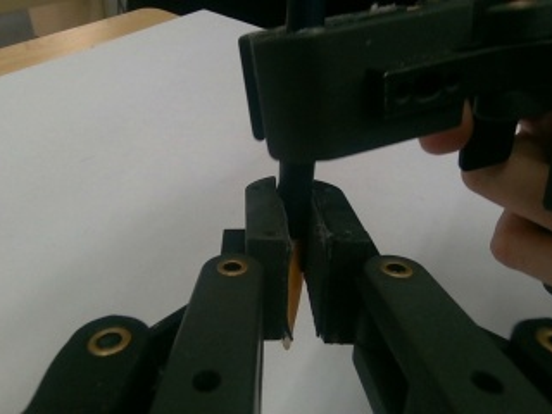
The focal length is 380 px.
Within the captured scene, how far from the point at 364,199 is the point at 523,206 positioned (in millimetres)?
151

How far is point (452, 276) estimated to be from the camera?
0.768 ft

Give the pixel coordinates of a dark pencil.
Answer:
(294, 185)

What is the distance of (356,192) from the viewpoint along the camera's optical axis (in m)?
0.279

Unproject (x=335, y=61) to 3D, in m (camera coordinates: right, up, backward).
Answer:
(0.011, 0.026, -0.069)

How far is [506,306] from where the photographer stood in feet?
0.735

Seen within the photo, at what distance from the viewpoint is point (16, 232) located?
0.204 m

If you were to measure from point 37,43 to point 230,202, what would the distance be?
0.354 m

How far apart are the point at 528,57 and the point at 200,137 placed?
9.89 inches

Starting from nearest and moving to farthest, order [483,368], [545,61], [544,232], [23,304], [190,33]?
[483,368]
[545,61]
[544,232]
[23,304]
[190,33]

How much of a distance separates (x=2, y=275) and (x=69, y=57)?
10.58 inches

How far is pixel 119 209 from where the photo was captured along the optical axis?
230 mm

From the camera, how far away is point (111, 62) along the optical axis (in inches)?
14.55

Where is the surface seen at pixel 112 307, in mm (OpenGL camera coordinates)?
(-81, -50, -181)

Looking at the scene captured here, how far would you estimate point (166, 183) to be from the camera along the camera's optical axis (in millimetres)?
253

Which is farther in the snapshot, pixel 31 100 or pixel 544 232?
pixel 31 100

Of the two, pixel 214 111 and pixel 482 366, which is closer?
pixel 482 366

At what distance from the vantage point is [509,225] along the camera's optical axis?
137 mm
